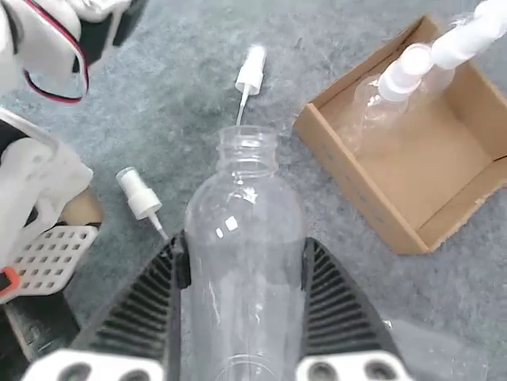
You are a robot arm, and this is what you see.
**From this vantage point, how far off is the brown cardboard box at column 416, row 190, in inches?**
13.6in, roughly.

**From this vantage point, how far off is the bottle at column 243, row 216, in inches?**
4.8in, roughly.

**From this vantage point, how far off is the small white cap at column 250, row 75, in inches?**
13.7in, roughly.

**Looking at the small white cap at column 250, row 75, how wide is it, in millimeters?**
Looks like 20mm.

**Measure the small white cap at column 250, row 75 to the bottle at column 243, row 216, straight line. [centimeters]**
Looks like 25.5cm.

